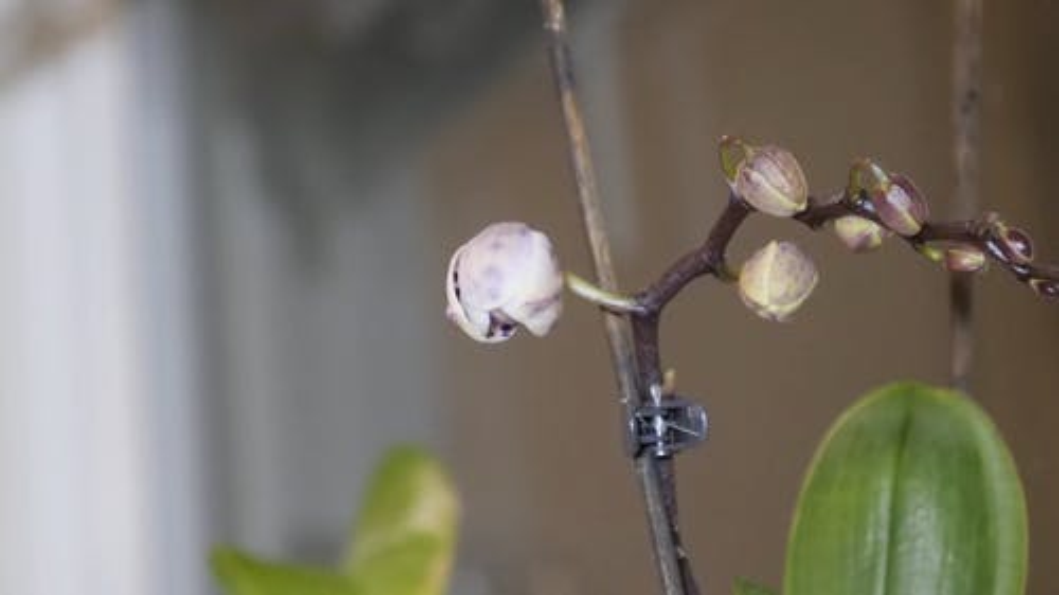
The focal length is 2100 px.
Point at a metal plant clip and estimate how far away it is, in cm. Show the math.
Position in the image: (666, 426)
Edges: (625, 437), (706, 416)
Size in the image = √((706 − 625)² + (437 − 416)²) = 84 px
Actual size ≈ 1.7 cm
Distance = focal length × actual size / size in the image = 2100 × 1.7 / 84 = 42.5 cm
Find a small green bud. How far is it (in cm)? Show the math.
Position in the image: (776, 280)
Edges: (752, 310), (799, 250)
Size in the image = √((799 − 752)² + (310 − 250)²) = 76 px
Actual size ≈ 1.4 cm
Distance = focal length × actual size / size in the image = 2100 × 1.4 / 76 = 38.7 cm
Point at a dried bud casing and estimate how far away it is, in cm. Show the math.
Position in the image: (505, 282)
Edges: (458, 325), (549, 242)
Size in the image = √((549 − 458)² + (325 − 242)²) = 123 px
Actual size ≈ 2.3 cm
Distance = focal length × actual size / size in the image = 2100 × 2.3 / 123 = 39.3 cm
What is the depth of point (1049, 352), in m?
0.569
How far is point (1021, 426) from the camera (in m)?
0.564
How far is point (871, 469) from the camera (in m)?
0.461
